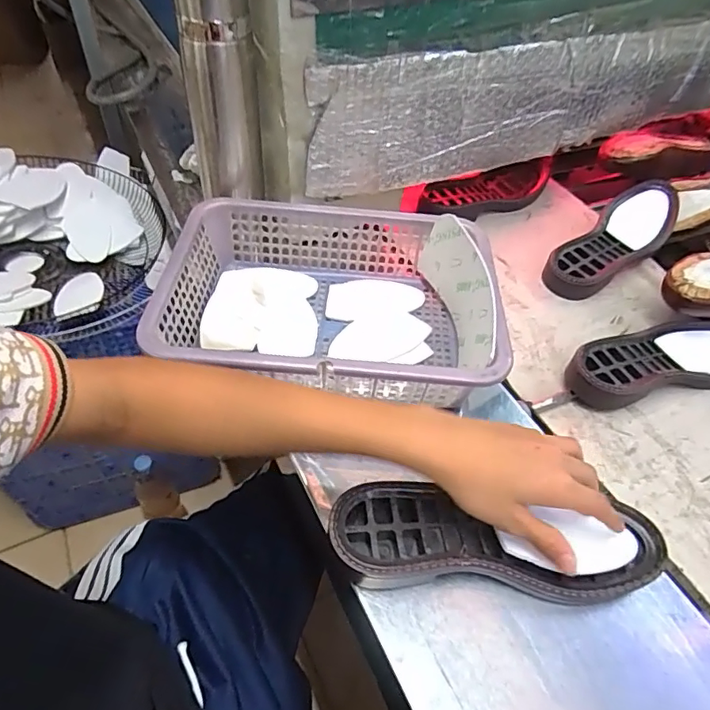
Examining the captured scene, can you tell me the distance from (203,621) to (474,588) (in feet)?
0.706

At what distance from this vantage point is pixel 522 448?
359 millimetres

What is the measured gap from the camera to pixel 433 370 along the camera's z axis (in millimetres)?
426

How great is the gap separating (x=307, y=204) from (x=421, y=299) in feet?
0.555

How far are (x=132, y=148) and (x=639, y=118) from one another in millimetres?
832

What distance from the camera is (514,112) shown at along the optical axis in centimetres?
62.3

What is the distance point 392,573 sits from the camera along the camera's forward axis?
361 millimetres

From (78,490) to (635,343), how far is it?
3.369ft

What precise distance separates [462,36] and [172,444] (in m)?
0.505

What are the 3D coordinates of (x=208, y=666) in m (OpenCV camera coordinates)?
(-0.110, 0.232, 0.376)

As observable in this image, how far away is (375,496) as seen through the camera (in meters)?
0.401

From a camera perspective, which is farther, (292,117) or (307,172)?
(307,172)

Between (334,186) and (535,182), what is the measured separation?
1.263 ft

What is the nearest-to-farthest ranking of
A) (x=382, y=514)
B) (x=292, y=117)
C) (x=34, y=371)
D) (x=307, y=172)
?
(x=34, y=371), (x=382, y=514), (x=292, y=117), (x=307, y=172)

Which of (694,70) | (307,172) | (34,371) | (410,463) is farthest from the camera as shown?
(694,70)

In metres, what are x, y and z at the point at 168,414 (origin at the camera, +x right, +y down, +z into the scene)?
(-0.125, 0.039, 0.337)

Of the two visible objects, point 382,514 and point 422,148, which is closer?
point 382,514

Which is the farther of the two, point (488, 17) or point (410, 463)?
point (488, 17)

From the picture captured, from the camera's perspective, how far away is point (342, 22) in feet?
1.586

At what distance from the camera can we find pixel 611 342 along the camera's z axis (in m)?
0.565

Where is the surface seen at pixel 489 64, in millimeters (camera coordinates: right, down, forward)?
(152, -328, 571)

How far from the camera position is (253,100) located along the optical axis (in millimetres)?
543

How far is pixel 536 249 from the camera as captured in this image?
716 millimetres
